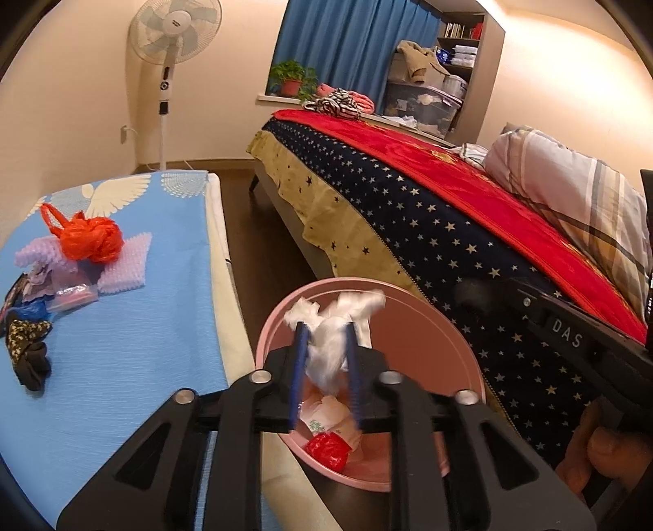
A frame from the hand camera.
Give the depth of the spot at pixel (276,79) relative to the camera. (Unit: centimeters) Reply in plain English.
The z-distance from the camera to the spot at pixel (276,79) is 138.1 cm.
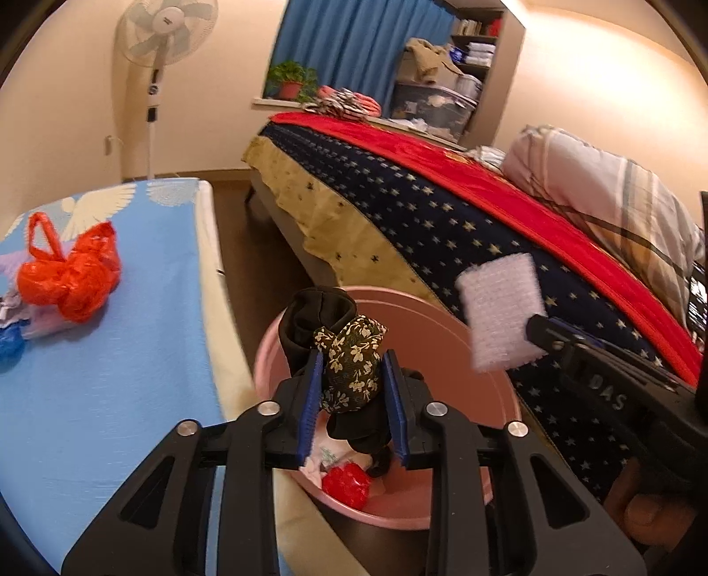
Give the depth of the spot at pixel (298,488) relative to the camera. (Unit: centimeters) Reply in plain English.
The z-distance from the camera to the spot at pixel (298,488) is 12.8 cm.
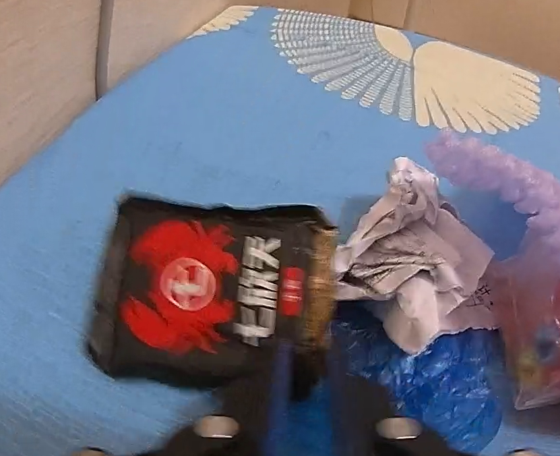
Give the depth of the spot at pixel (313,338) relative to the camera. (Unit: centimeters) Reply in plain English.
The z-distance from the camera to the spot at pixel (313,338) is 12.4 cm.
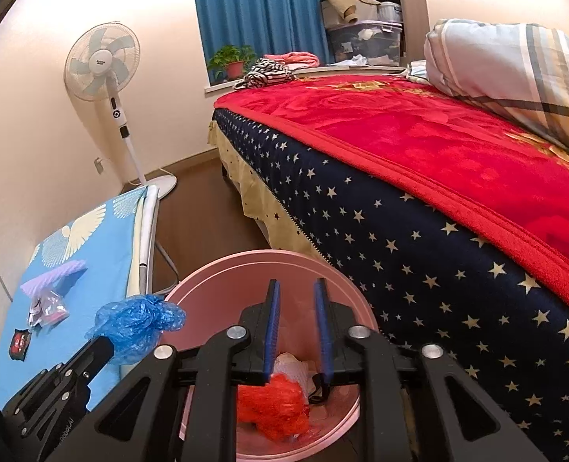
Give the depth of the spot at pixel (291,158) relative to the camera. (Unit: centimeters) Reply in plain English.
The z-distance from the camera to the spot at pixel (291,158) is 28.8 cm.
